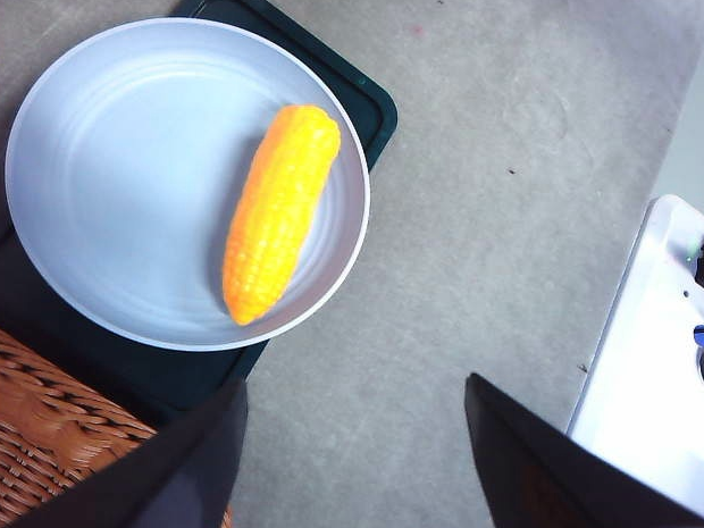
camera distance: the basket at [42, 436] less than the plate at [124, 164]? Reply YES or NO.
YES.

